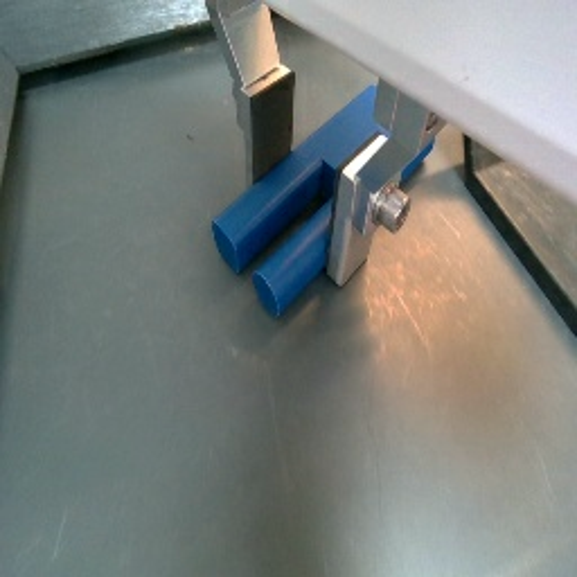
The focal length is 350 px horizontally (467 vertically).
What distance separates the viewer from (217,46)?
228 millimetres

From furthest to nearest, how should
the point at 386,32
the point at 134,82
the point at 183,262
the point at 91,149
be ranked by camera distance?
the point at 134,82 → the point at 91,149 → the point at 183,262 → the point at 386,32

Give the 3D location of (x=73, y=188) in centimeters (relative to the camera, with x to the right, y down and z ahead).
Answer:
(-10.2, -3.8, 17.1)

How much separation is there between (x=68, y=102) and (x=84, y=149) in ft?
0.130

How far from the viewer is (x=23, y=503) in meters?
0.107

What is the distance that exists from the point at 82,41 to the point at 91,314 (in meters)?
0.146

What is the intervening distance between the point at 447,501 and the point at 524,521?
0.021 metres

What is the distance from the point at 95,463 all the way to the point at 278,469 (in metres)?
0.059

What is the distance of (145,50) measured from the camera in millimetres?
226

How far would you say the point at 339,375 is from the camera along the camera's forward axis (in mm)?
123

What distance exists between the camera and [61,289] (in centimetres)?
14.4

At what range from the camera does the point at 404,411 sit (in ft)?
0.382

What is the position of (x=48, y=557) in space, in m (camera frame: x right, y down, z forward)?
(-0.067, 0.058, 0.101)

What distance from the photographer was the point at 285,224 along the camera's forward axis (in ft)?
0.521

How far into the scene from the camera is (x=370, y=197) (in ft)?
0.376

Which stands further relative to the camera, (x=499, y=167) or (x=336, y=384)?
(x=499, y=167)

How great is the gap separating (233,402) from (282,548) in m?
0.037

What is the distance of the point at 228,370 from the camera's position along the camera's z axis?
0.411 feet

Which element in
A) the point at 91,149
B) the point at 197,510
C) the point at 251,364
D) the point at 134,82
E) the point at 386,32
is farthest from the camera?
the point at 134,82

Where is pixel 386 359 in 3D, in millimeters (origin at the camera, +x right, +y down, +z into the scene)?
(37, 18, 125)

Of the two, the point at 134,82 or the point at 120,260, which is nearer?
the point at 120,260

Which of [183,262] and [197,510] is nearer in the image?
[197,510]

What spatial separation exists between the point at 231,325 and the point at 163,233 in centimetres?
4.9
